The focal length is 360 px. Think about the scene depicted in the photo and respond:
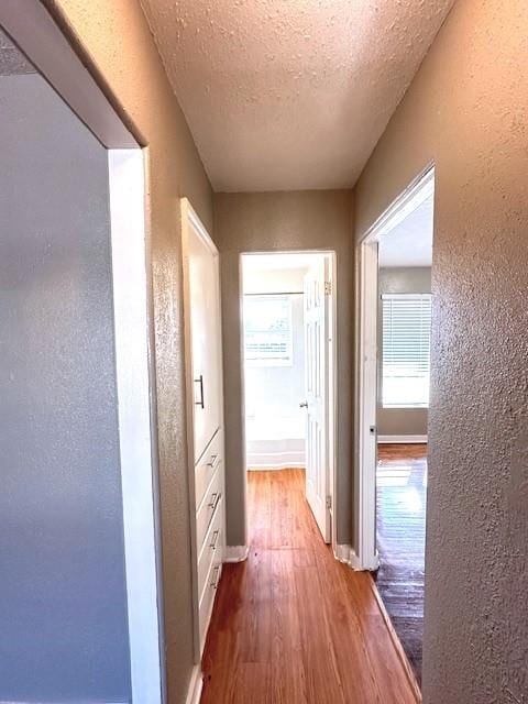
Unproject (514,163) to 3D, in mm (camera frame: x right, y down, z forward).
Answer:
(510, -385, 729)

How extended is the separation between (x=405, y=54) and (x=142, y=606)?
1.88 metres

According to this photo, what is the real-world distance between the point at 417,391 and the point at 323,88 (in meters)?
4.20

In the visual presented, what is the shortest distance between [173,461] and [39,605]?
81 centimetres

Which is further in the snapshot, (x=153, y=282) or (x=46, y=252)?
(x=46, y=252)

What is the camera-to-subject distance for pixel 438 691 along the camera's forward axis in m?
1.08

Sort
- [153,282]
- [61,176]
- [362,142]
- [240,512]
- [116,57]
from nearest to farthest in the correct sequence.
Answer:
[116,57]
[153,282]
[61,176]
[362,142]
[240,512]

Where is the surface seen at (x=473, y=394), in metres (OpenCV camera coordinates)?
(0.52, 0.10, 0.88)

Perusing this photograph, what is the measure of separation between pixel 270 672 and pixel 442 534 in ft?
3.67

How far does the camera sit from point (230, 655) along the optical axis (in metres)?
1.65

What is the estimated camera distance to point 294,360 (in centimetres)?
427

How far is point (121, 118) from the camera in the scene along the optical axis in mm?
867

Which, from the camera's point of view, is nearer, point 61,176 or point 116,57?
point 116,57

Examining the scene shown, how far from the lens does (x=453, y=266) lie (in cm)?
98

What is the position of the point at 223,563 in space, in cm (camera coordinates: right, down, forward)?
(-26, 136, 230)

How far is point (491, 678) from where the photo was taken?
2.67 ft

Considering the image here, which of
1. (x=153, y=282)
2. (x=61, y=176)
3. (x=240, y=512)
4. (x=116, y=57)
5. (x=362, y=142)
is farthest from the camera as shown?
(x=240, y=512)

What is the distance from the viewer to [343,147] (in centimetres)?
170

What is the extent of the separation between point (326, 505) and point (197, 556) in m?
1.19

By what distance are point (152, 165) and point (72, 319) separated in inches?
23.6

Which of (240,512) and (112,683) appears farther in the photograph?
(240,512)

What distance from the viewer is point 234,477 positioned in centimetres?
232

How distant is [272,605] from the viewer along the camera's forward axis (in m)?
1.94
